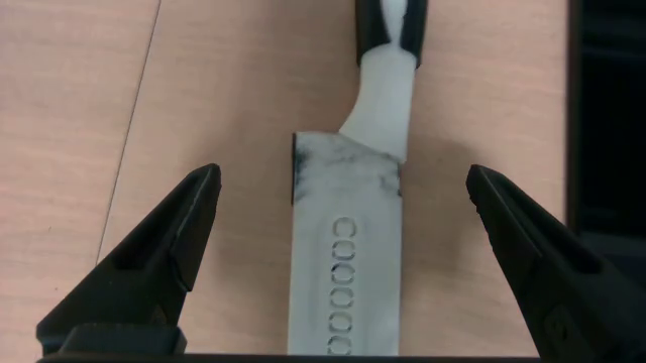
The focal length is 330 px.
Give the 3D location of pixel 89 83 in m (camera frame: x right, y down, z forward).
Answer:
(-0.124, -0.053, 0.174)

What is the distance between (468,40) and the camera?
177mm

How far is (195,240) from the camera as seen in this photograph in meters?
0.102

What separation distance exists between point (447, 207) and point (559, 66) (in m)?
0.101

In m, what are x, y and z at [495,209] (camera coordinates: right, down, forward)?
(0.059, 0.009, 0.109)

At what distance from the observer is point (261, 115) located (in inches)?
6.74

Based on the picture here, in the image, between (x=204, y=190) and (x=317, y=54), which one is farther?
(x=317, y=54)

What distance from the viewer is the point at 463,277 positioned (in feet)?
0.499

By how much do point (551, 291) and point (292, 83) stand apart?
0.468ft

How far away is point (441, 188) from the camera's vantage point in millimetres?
157

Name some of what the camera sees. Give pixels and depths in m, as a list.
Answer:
- knife blade (348, 252): 0.136 m

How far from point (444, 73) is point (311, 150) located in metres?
0.089

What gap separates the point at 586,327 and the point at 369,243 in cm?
7.6

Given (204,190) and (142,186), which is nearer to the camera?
(204,190)

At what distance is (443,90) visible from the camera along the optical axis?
0.170m

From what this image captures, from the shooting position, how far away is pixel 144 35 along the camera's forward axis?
0.175 m

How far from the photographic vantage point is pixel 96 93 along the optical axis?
0.568 ft

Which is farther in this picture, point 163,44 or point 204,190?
point 163,44
